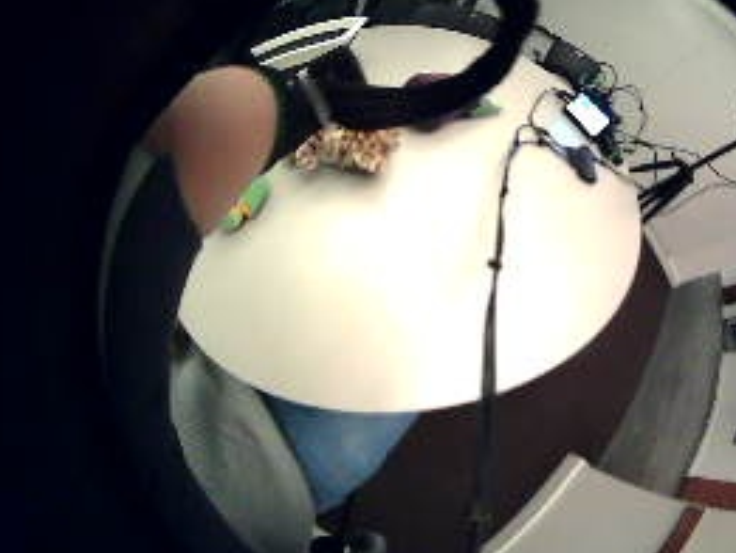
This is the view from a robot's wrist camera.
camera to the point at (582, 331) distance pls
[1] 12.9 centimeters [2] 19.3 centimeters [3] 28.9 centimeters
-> [2] 19.3 centimeters
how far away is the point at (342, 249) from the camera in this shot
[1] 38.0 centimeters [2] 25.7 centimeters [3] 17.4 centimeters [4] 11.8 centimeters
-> [2] 25.7 centimeters
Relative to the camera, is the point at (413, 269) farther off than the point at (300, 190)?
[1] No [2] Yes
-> [1] No
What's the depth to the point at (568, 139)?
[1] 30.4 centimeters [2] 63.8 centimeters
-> [1] 30.4 centimeters
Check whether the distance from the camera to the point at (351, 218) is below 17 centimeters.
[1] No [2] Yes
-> [1] No
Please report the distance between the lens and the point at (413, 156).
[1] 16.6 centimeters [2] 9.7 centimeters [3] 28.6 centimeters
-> [3] 28.6 centimeters
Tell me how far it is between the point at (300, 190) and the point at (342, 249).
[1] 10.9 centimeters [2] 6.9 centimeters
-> [1] 10.9 centimeters
